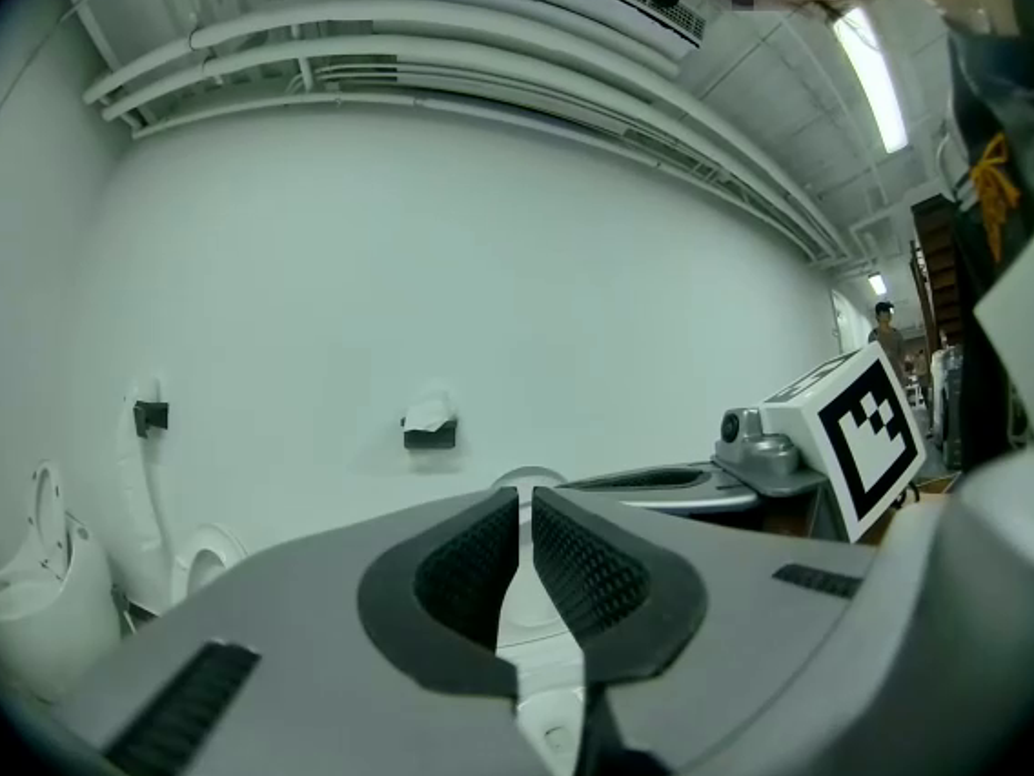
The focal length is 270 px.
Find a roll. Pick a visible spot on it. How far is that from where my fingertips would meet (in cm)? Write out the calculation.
Where the fingertips would meet: at (538, 475), depth: about 11.0 cm
Roll: at (430, 423), depth: about 78.8 cm
Forward = object depth - fingertip depth = 78.8 - 11.0 = 67.8 cm
Right of the fingertips: about -27.6 cm
Down from the fingertips: about 17.0 cm
Distance = sqrt(forward^2 + right^2 + down^2) = sqrt(67.8^2 + (-27.6)^2 + 17.0^2) = 75.2 cm
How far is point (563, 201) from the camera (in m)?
1.228
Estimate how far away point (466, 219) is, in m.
1.056
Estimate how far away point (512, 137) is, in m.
1.209
